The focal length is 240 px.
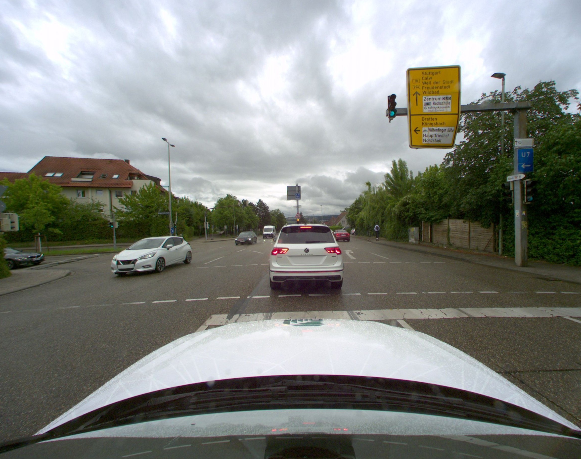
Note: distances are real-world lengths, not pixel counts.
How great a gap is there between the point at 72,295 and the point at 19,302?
3.84ft

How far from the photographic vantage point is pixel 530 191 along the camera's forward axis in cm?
870

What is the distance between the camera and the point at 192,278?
830 cm

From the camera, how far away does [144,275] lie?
982cm

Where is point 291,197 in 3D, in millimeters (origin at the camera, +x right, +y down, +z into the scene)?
(172, -4712, 35840)

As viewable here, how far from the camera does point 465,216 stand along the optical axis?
55.2ft

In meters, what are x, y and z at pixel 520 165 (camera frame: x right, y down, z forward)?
(8.85, -2.44, 8.97)

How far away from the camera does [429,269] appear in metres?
8.73

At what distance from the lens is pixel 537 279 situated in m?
7.03

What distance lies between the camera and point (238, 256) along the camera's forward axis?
14652 millimetres

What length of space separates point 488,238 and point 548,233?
340cm

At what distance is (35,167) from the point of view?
133 ft

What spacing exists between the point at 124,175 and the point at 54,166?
10.5 meters

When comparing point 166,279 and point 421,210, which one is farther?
point 421,210

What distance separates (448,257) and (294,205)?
25.1m

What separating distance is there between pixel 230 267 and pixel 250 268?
1010 mm

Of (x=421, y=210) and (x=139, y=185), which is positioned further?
(x=139, y=185)

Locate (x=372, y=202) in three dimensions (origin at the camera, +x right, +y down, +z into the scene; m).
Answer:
(11.47, -3.74, 33.36)

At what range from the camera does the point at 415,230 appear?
19727 mm

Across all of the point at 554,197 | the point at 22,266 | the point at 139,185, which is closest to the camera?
the point at 554,197

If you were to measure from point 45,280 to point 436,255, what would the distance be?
1778 cm

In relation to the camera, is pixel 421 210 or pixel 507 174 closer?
pixel 507 174

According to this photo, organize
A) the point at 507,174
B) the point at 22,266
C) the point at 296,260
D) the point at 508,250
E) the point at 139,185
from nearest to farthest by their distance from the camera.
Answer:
the point at 296,260
the point at 507,174
the point at 508,250
the point at 22,266
the point at 139,185
